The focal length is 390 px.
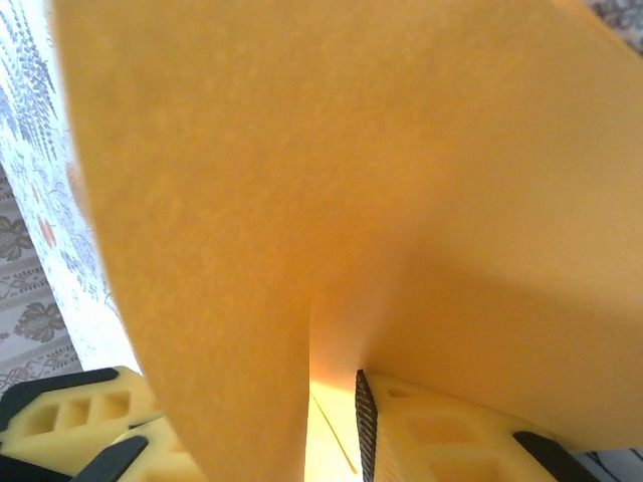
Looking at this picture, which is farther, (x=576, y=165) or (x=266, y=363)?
(x=266, y=363)

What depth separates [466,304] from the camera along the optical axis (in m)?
0.066

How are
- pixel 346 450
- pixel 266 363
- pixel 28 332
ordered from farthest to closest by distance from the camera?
pixel 28 332 > pixel 346 450 > pixel 266 363

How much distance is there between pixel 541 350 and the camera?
60 millimetres

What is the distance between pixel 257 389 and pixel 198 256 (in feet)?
0.095

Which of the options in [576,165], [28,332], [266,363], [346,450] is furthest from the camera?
[28,332]

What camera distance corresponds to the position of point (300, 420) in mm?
83

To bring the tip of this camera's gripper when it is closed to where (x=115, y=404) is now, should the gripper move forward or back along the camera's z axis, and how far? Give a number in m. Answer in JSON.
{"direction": "forward", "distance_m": 0.045}

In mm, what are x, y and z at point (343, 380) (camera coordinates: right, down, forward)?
(5, 35, 98)

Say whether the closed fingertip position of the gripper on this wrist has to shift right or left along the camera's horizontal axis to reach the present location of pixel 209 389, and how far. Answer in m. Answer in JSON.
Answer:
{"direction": "left", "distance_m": 0.018}

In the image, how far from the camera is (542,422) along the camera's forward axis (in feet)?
0.211

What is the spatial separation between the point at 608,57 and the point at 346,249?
1.91 inches

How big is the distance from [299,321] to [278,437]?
2.2cm

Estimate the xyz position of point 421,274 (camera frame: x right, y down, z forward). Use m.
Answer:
(0.017, 0.006, 0.070)

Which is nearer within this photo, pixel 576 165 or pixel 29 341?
pixel 576 165

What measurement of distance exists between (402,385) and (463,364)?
16 mm

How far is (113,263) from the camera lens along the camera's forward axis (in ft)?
0.141

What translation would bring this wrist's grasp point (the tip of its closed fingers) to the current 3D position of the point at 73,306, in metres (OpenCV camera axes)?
(-0.281, 0.038, 0.340)

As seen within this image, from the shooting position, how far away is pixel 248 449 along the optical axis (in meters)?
0.061

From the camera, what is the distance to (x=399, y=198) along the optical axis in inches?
2.64

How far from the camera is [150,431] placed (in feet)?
0.211

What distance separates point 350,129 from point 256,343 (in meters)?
0.038

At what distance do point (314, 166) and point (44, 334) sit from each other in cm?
73.8

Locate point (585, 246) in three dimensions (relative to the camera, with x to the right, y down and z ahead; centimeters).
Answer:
(3.4, 0.1, 5.1)

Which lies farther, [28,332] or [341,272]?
[28,332]

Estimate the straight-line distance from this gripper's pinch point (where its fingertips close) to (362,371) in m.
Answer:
0.010

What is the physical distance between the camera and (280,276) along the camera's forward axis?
0.221ft
